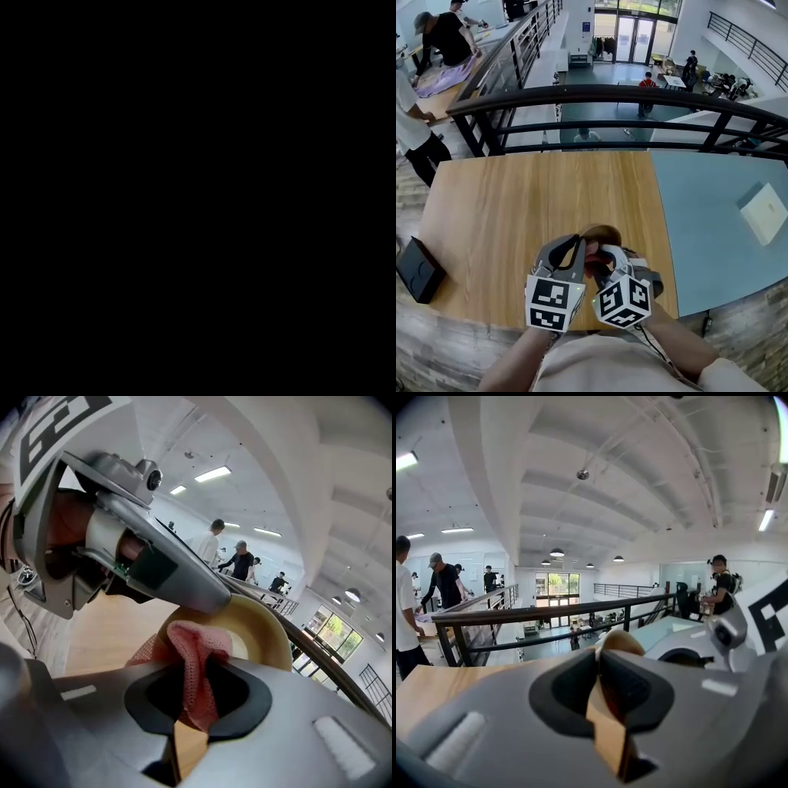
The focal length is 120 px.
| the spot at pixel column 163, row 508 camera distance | 4.93 m |
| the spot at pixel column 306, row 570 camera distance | 3.07 m |
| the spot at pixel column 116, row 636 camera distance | 0.43 m |
